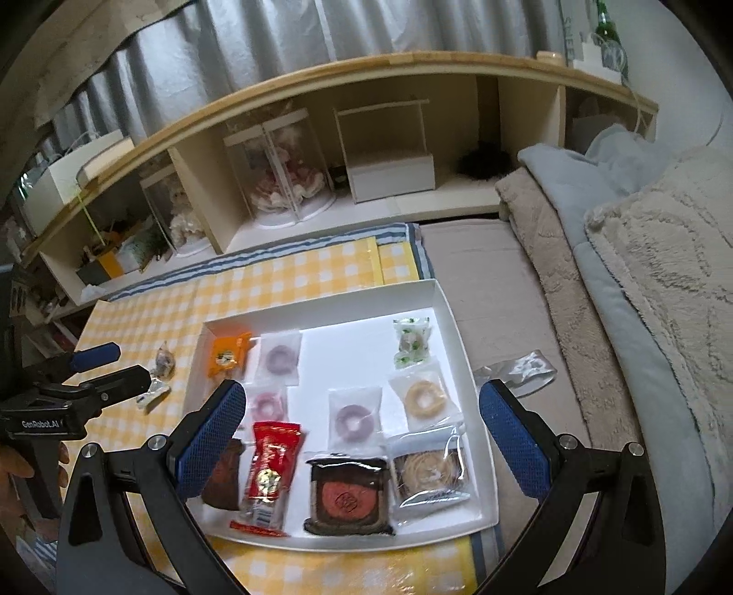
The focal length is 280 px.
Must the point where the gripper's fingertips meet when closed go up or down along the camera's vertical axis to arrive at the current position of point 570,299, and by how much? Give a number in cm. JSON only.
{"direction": "up", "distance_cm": 3.8}

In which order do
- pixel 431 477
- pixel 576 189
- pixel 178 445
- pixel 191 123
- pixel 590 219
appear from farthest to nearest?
1. pixel 191 123
2. pixel 576 189
3. pixel 590 219
4. pixel 431 477
5. pixel 178 445

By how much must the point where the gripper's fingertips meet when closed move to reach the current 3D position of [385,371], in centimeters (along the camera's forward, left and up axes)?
(17.6, -2.4, -4.2)

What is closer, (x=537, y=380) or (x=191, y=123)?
(x=537, y=380)

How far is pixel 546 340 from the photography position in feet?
1.002

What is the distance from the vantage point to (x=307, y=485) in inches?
9.22

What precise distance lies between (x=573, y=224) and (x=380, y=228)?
295mm

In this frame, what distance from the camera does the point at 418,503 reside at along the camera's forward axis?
18.8cm

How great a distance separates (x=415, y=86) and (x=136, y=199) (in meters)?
0.856

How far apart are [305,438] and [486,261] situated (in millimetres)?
355

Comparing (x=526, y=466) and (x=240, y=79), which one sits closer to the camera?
(x=526, y=466)

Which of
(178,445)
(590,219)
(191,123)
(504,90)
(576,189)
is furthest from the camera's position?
(504,90)

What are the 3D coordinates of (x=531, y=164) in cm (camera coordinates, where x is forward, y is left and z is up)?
(35.5, -26.9, 21.5)

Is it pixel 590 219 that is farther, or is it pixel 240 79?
pixel 240 79

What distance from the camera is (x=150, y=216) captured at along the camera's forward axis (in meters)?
0.654

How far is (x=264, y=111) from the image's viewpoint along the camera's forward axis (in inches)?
15.95

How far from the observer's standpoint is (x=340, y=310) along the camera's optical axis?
0.343 meters

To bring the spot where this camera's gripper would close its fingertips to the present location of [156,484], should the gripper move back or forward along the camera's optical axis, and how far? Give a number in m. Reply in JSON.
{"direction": "back", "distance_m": 0.083}

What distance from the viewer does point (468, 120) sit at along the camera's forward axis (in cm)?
55.6

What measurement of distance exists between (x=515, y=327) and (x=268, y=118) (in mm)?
517

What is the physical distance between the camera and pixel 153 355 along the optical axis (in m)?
0.373

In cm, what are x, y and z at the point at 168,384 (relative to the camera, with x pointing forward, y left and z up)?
(33.5, 28.5, -12.5)

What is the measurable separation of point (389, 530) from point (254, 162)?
0.626 meters

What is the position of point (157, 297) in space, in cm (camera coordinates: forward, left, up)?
(46.2, 41.0, 0.5)

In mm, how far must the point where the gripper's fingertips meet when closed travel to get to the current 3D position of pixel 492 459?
151

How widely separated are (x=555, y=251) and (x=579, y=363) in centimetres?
14.4

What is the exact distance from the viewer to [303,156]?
49.4cm
